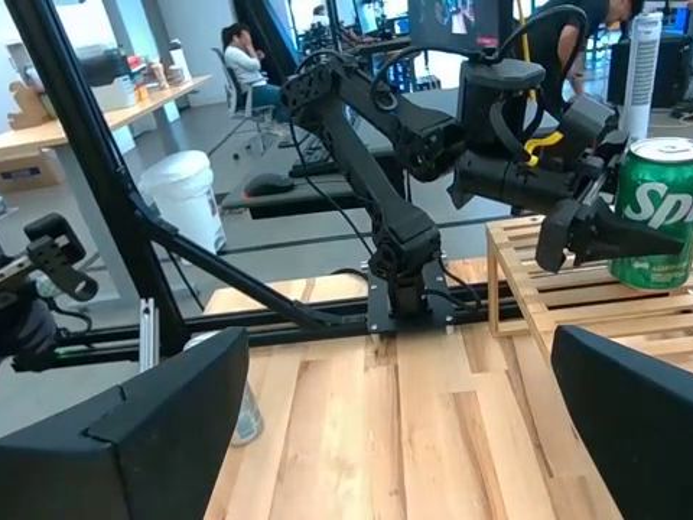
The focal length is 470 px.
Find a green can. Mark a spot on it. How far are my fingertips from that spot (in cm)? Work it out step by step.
Where the fingertips would meet: pixel (405, 342), depth ≈ 10.9 cm
Green can: pixel (664, 178), depth ≈ 35.1 cm
Ahead = object depth - fingertip depth = 35.1 - 10.9 = 24.2 cm
Right of the fingertips ≈ 22.1 cm
Down from the fingertips ≈ -8.2 cm
Distance = sqrt(ahead^2 + right^2 + down^2) = sqrt(24.2^2 + 22.1^2 + (-8.2)^2) = 33.8 cm
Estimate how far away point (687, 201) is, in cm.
35.4
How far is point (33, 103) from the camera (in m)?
2.253
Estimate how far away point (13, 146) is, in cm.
196.8
